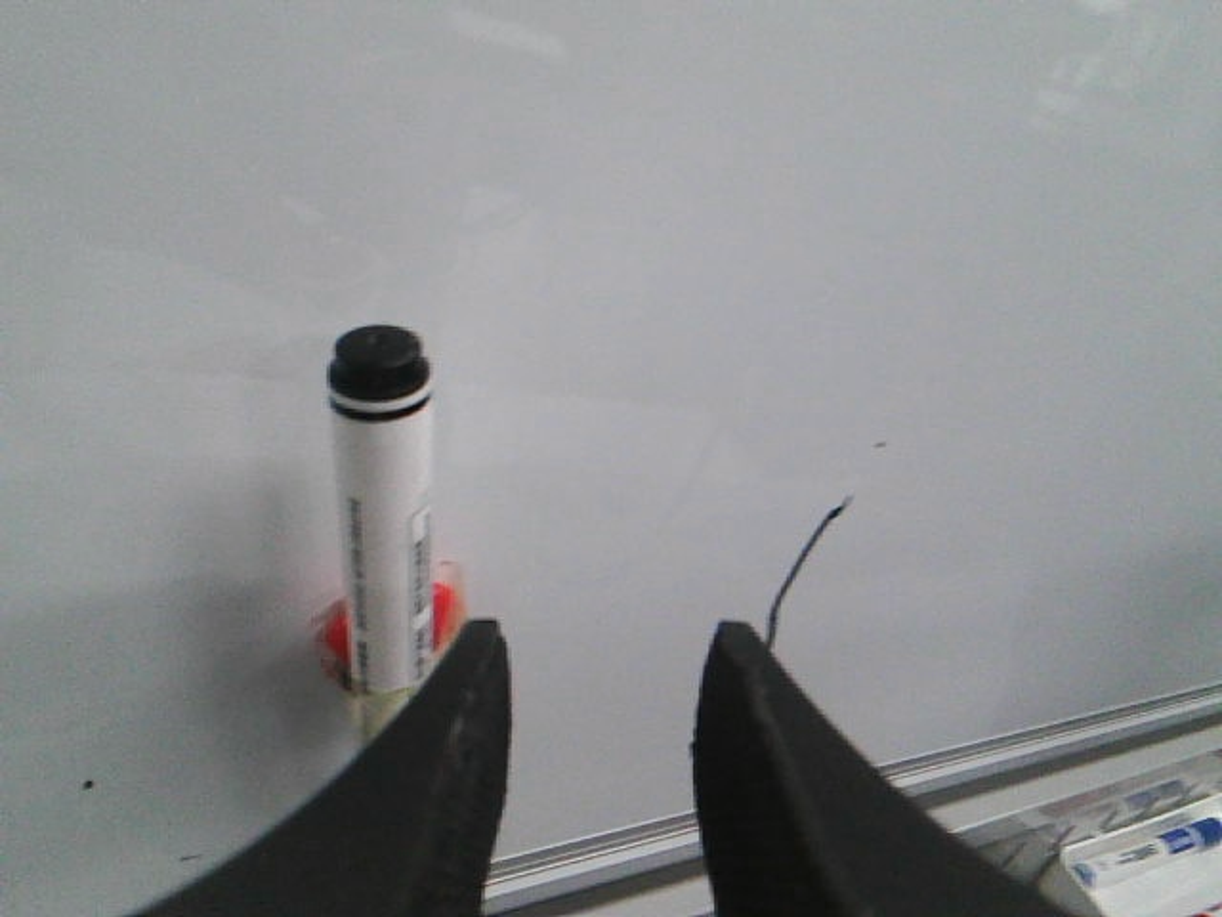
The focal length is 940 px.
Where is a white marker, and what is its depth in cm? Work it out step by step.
Location: (379, 367)
Opposite edges: (341, 512), (428, 505)
Span in the image = √((428 - 341)² + (512 - 505)²) = 87 px
True span ≈ 1.4 cm
Distance = focal length × true span / span in the image = 940 × 1.4 / 87 = 15.1 cm
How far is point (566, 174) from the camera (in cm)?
15.9
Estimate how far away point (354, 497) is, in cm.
15.1
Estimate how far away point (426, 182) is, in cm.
15.0
